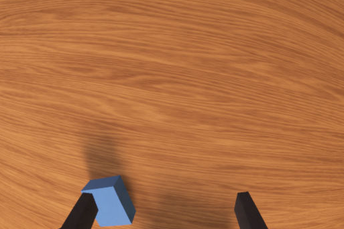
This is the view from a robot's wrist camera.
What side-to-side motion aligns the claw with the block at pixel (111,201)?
0.056 meters to the left.
